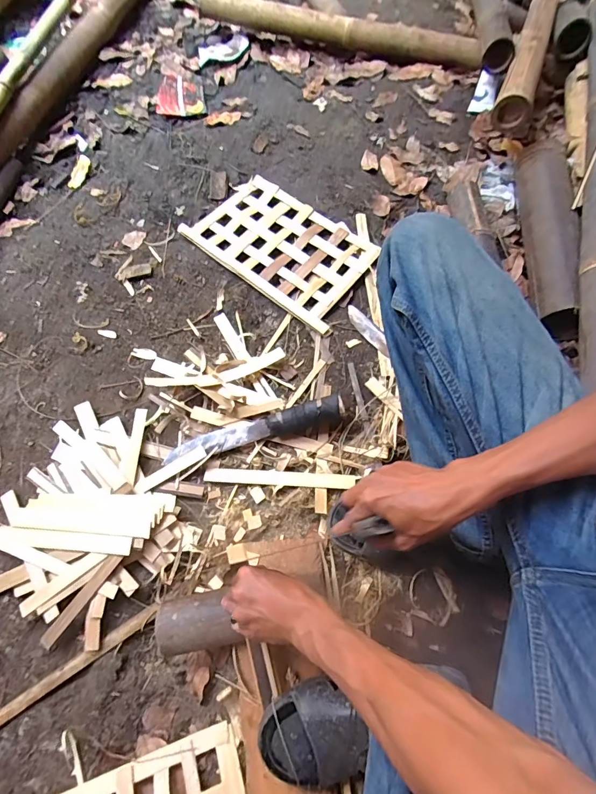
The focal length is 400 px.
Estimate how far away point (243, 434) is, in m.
0.65
